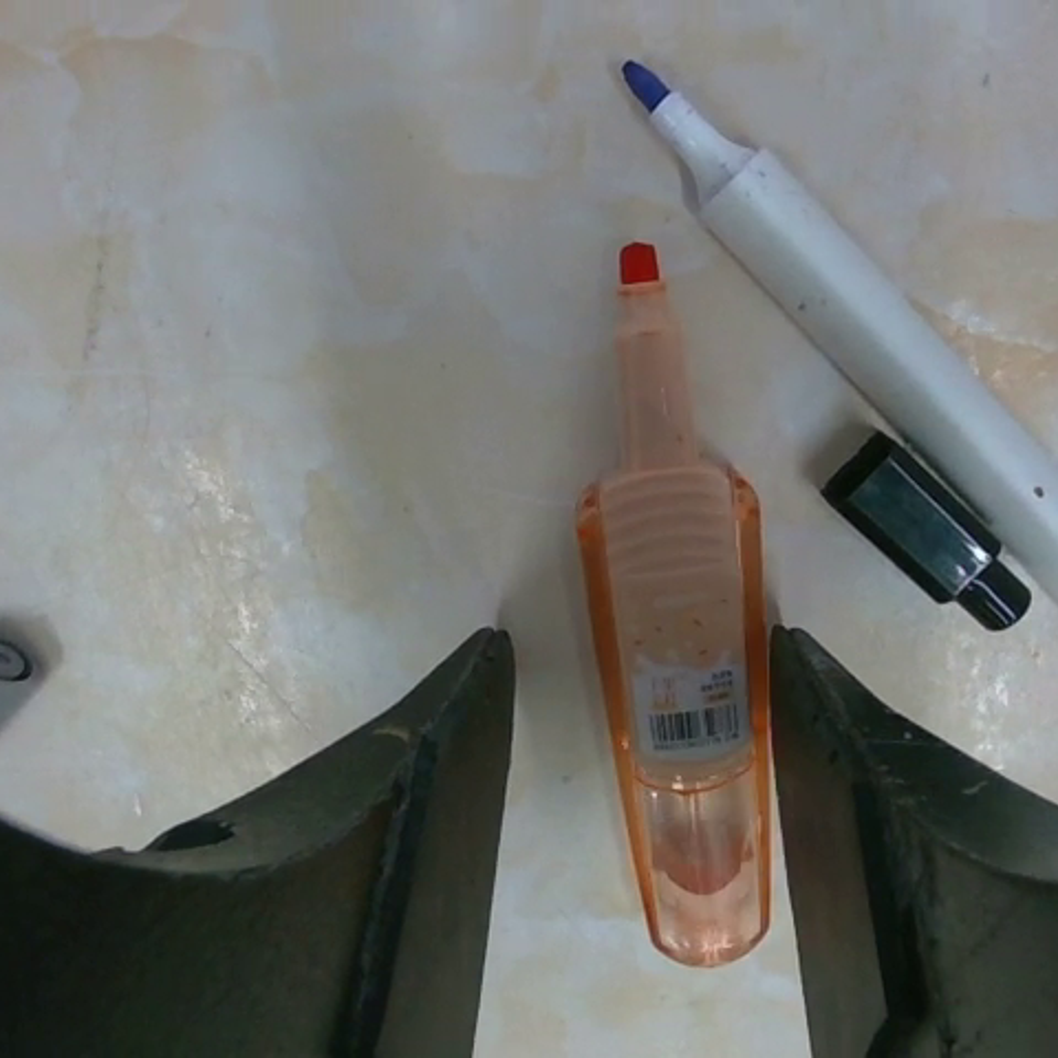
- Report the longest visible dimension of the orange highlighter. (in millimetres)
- It's about 115 millimetres long.
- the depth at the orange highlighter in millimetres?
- Estimated at 135 millimetres.
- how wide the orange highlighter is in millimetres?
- Around 26 millimetres, I'd say.
